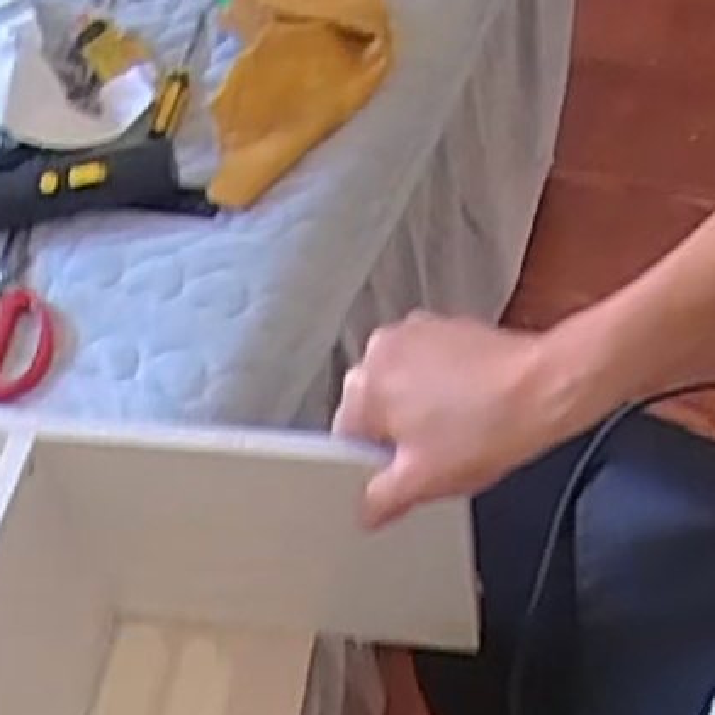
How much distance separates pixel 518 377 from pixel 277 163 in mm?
432

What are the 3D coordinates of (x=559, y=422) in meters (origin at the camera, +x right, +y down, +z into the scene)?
(0.072, 0.023, 0.488)

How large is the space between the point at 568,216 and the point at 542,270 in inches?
2.58

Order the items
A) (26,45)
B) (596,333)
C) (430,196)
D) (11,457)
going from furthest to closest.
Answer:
(430,196) → (26,45) → (11,457) → (596,333)

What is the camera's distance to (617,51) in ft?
5.252

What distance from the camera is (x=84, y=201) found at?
871mm

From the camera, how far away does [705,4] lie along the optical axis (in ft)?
5.502

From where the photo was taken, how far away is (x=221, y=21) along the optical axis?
1.002 metres

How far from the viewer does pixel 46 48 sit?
0.970 meters

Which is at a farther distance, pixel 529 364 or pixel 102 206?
pixel 102 206

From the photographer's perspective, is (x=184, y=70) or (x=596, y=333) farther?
(x=184, y=70)

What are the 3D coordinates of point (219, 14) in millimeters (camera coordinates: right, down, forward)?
(-103, -256, 1007)

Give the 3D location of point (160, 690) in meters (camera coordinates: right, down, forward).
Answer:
(-0.095, 0.160, 0.668)

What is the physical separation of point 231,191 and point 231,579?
293 millimetres

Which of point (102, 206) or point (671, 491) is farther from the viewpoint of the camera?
point (102, 206)

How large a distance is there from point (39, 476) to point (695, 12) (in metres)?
1.252

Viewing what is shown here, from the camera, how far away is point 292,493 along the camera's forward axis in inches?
26.42

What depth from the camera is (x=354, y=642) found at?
66.8 cm

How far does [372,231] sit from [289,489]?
26.6cm

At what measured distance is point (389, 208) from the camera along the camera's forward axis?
2.986 feet

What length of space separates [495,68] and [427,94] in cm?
16.1

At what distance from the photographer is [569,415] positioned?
1.599 ft

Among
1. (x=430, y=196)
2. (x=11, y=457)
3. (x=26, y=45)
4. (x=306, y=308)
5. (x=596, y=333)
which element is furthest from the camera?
(x=430, y=196)
